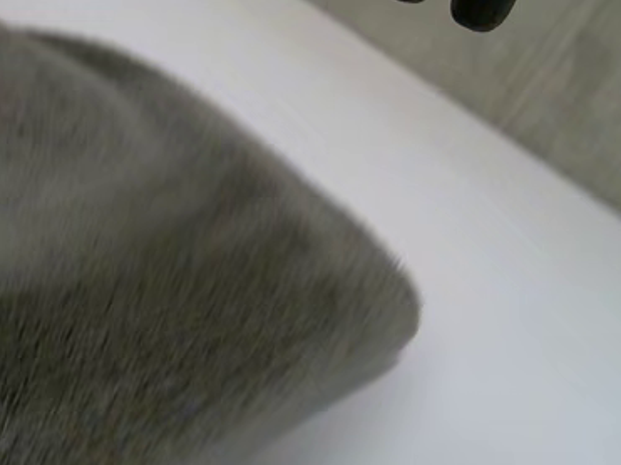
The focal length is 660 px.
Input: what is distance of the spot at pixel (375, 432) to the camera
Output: roughly 27.2 centimetres
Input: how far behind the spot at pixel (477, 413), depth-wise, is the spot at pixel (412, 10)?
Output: roughly 39.4 centimetres
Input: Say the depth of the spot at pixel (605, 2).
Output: roughly 60.5 centimetres
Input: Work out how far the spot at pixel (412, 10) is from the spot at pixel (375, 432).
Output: roughly 53.8 centimetres
